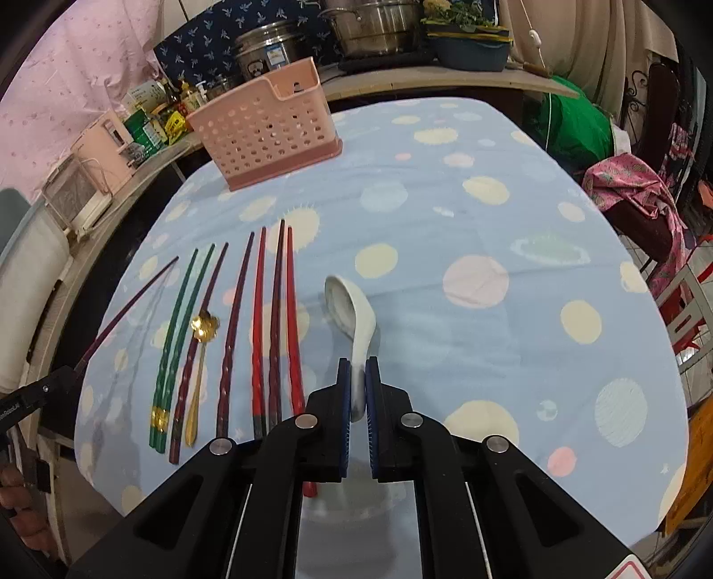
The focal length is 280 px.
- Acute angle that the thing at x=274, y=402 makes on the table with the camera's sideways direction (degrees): 84
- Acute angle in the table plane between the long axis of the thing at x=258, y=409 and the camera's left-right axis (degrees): 89
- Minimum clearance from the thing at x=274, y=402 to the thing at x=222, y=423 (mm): 32
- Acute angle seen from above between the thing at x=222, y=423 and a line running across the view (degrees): 86
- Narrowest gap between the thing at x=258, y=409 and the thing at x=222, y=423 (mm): 19
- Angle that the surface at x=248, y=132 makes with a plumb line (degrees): 1
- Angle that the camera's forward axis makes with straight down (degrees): 38
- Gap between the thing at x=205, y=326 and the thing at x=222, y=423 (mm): 15
